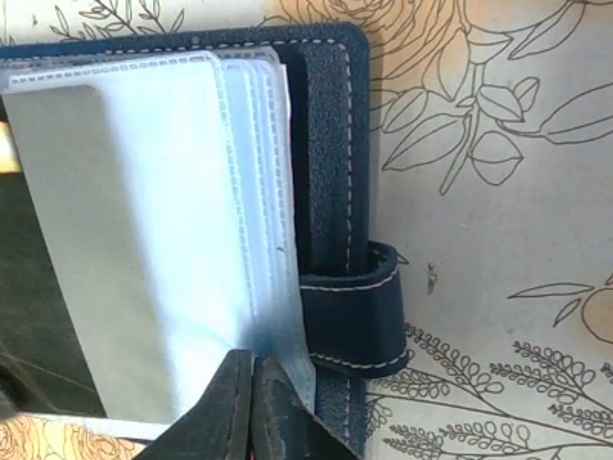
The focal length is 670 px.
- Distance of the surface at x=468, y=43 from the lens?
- 12.6 centimetres
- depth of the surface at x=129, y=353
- 15.4 centimetres
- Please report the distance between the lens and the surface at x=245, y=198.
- 13.2 centimetres
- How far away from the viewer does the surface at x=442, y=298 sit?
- 13.5 centimetres
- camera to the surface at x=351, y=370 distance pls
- 13.7 centimetres
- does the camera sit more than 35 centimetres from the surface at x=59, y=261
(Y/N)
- N
